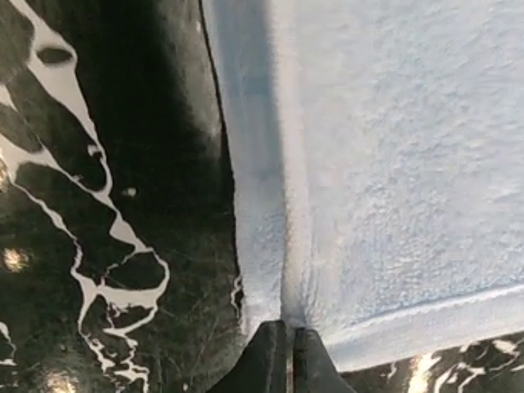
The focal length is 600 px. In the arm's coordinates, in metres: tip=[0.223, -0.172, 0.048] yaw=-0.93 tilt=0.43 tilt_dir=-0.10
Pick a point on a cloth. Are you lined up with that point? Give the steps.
Cloth: pixel (498, 108)
Where the gripper would land: (264, 284)
Gap right in the picture ≈ 0.058 m
Gap up in the picture ≈ 0.051 m
Picture right, in the arm's axes = (cos(yaw), sin(yaw)) = (cos(-0.93), sin(-0.93)) = (0.598, -0.802)
Picture up, in the arm's axes = (-sin(yaw), cos(yaw)) = (0.802, 0.598)
Move = gap right × picture right + gap up × picture up = 0.058 × (0.598, -0.802) + 0.051 × (0.802, 0.598) = (0.076, -0.016) m
Goal = tip + move = (0.223, -0.172) + (0.076, -0.016) = (0.299, -0.188) m
Distance to move = √(0.076² + (-0.016)²) = 0.078 m
Lined up (within 0.02 m)? 0.078 ≥ 0.02, so no
